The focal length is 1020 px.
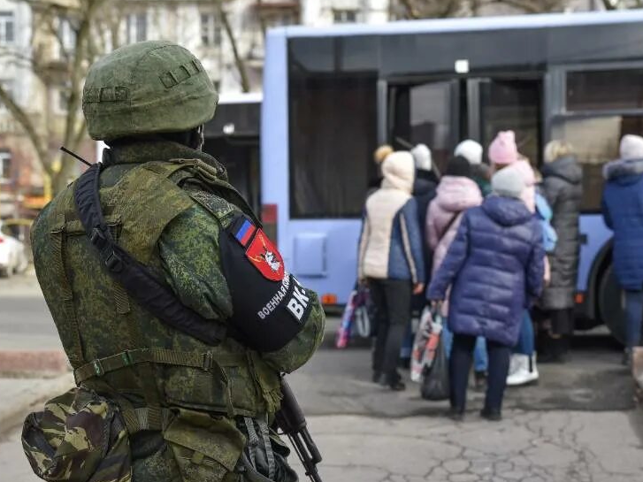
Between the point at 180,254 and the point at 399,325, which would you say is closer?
the point at 180,254

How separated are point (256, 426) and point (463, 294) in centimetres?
439

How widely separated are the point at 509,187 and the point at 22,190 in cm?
4096

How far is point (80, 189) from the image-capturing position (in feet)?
7.78

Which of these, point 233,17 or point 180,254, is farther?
point 233,17

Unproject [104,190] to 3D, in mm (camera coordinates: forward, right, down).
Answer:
(2341, -491, -114)

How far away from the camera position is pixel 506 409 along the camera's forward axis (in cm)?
717

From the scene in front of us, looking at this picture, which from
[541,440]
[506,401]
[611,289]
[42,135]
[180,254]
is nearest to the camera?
[180,254]

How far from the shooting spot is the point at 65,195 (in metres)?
2.42

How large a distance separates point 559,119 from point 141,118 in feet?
25.3

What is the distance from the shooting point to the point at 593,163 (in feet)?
31.1

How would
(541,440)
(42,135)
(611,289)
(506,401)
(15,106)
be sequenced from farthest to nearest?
1. (42,135)
2. (15,106)
3. (611,289)
4. (506,401)
5. (541,440)

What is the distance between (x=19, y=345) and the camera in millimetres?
11076

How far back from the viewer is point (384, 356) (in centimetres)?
804

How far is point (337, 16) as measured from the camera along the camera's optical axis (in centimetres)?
4514

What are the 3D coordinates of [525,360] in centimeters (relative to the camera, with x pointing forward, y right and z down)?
(788, 158, 92)

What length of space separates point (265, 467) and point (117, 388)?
0.38 m

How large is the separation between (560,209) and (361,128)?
7.58ft

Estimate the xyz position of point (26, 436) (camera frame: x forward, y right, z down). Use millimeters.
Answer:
(2360, -675, 447)

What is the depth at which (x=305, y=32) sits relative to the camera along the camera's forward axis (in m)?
10.1

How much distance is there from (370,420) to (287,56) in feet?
14.6

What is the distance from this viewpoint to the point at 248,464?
2271 millimetres

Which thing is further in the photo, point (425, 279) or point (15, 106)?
point (15, 106)
